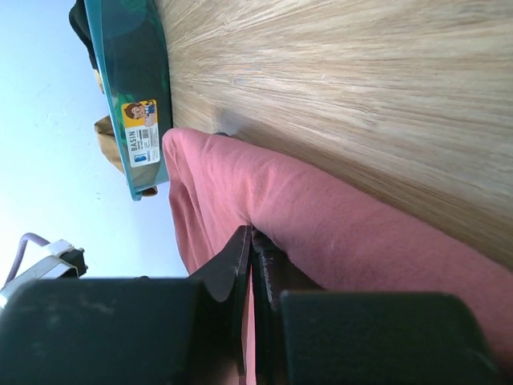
Should the hand be moved left or right to match up with the teal bin at pixel 127,32? Answer in a sentence. Answer: To grasp the teal bin at pixel 127,32, the jaws have to slide left.
what depth is the teal bin at pixel 127,32 at
Report lengths in inches. Roughly is fine. Answer in a sentence. Answer: Relative to the camera, the teal bin at pixel 127,32 sits at a depth of 15 inches.
